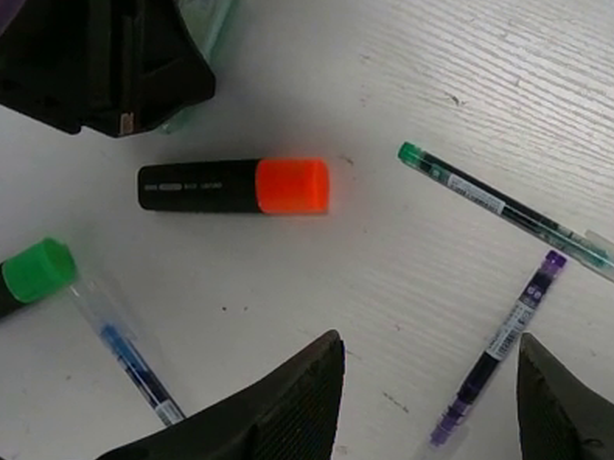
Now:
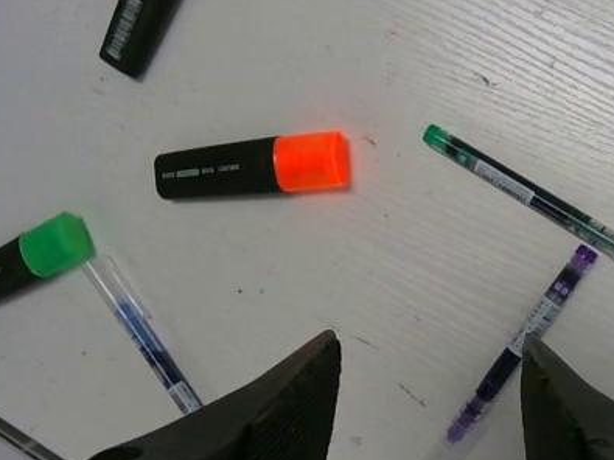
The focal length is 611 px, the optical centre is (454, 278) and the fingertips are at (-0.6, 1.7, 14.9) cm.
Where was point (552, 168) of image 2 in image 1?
[521, 180]
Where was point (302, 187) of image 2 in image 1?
[283, 209]
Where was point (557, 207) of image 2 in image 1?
[527, 216]
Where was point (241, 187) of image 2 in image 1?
[223, 206]
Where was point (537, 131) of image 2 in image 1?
[505, 145]
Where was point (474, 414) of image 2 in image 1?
[456, 416]
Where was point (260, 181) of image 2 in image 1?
[242, 200]
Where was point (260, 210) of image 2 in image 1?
[242, 230]
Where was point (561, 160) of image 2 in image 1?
[529, 172]
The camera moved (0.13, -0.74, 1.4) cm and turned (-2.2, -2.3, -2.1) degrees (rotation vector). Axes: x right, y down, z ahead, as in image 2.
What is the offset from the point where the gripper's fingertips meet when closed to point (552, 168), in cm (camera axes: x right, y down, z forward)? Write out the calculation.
In image 1: (521, 180)
Lens distortion: small
Without the rotation = (521, 180) rotated by (2.2, 2.3, 2.1) degrees = (551, 158)
Shift in y = 158 − 168 = -10 px
Pixels from centre = 158 − 278 = -120 px
Depth = (focal length × move down − pixels from centre × move ahead) / shift = (611 × (-0.74) − (-120) × 1.4) / (-10) = (-452.14 − (-168)) / (-10) = -284.14 / (-10) = 28.4 cm
Right of the camera = (x − centre x) × depth / focal length = (552 − 454) × 28.4 / 611 = 4.6 cm
Down from the camera = (y − centre y) × depth / focal length = (168 − 278) × 28.4 / 611 = -5.1 cm
From the fingertips = (right, down, depth) − fingertips = (4.6, -5.1, 28.4) − (-0.6, 1.7, 14.9) = (5.2, -6.8, 13.5) cm
Between the fingers? no
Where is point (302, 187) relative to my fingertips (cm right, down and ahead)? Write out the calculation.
In image 1: (283, 209)
Lens distortion: small
Without the rotation = (283, 209) rotated by (2.2, 2.3, 2.1) degrees = (311, 180)
Shift in x = 311 − 302 = 9 px, too small to triangulate
Depth by eye ≈ 29.2 cm
Right of the camera = (x − centre x) × depth / focal length = (302 − 454) × 29.2 / 611 = -7.3 cm
Down from the camera = (y − centre y) × depth / focal length = (187 − 278) × 29.2 / 611 = -4.3 cm
From the fingertips = (right, down, depth) − fingertips = (-7.3, -4.3, 29.2) − (-0.6, 1.7, 14.9) = (-6.7, -6.0, 14.3) cm
Between the fingers? no
